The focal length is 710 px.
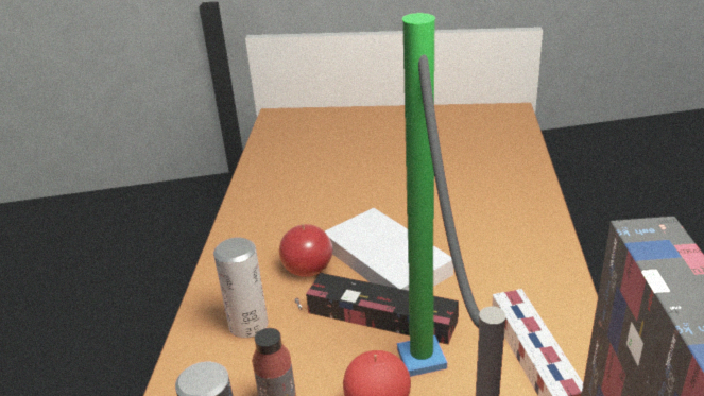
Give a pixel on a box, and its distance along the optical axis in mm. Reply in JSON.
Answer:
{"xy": [539, 356], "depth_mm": 835}

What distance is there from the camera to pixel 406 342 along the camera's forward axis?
900 millimetres

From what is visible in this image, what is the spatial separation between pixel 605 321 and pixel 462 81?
968mm

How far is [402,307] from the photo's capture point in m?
0.925

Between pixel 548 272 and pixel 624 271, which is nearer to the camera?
pixel 624 271

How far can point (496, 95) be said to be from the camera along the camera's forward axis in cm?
151.4

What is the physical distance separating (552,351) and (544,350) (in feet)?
0.033

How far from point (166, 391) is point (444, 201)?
448mm

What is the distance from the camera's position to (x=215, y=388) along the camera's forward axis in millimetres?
696

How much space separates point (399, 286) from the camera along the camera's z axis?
971 mm

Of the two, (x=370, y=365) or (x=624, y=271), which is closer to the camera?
(x=624, y=271)

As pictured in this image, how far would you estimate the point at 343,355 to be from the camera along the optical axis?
35.80 inches

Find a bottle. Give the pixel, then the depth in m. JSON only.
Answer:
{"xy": [273, 374], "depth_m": 0.794}

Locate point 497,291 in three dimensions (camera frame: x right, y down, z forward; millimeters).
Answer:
(207, 133, 996)

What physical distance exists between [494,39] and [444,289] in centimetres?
65.5

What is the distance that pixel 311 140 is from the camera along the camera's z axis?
4.675 feet

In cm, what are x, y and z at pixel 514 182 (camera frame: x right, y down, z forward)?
(28.9, -2.8, 124.4)

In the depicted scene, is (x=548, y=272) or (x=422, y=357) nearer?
(x=422, y=357)

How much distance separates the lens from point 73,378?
7.203 feet
